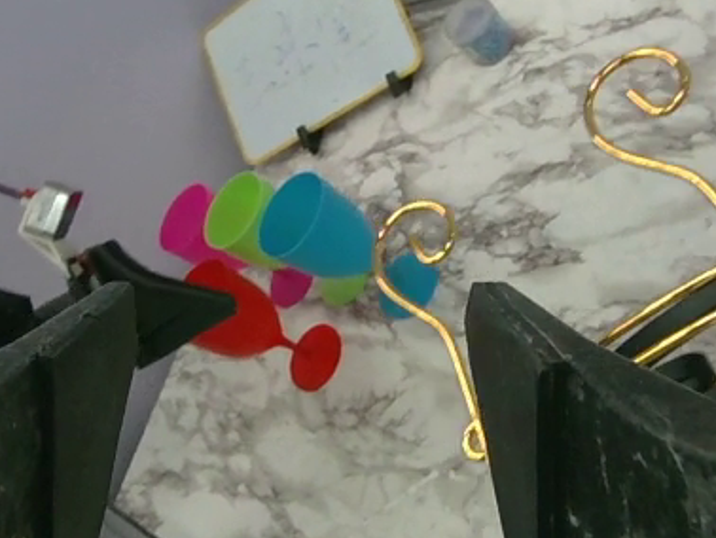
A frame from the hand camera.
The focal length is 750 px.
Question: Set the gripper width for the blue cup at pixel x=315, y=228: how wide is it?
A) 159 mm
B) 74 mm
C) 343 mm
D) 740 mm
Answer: B

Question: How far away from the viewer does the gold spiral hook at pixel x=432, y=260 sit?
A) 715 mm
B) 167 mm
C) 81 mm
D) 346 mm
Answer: A

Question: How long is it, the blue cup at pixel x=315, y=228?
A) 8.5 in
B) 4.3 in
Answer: B

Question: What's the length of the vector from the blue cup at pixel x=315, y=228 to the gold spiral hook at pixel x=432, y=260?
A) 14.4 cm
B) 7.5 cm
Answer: A

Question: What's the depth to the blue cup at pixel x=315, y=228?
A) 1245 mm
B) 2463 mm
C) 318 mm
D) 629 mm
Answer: D

